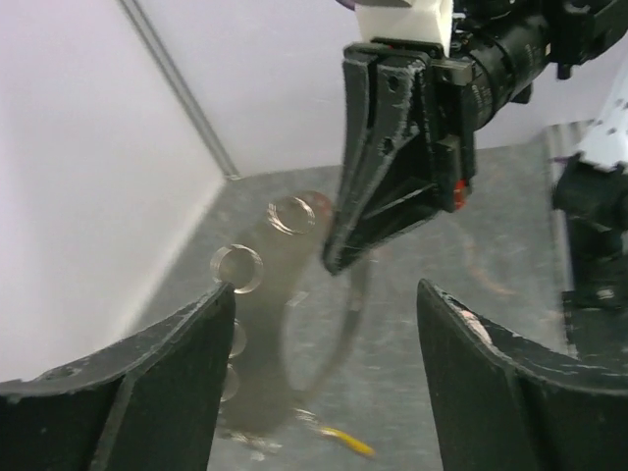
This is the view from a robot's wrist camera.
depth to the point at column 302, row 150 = 0.99 m
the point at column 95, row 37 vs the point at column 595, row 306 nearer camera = the point at column 595, row 306
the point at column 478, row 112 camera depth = 0.23 m
